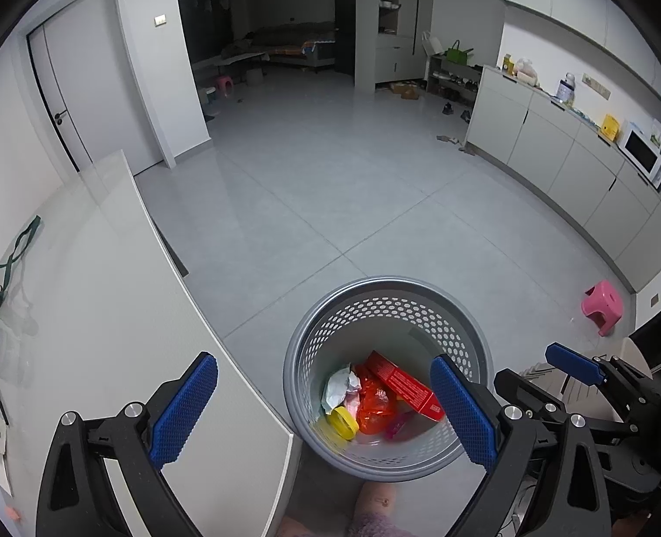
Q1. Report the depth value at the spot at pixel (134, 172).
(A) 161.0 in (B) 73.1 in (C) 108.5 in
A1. (B) 73.1 in

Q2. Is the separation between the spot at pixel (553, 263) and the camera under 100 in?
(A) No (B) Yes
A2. (B) Yes

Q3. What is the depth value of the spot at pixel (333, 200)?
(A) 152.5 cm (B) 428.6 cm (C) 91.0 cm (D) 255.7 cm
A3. (A) 152.5 cm

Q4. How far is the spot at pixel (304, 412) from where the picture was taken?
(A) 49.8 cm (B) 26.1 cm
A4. (B) 26.1 cm

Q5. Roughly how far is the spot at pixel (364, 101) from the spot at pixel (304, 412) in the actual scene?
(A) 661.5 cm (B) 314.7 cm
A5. (B) 314.7 cm

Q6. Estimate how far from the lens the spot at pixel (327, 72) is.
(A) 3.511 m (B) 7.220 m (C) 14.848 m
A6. (A) 3.511 m

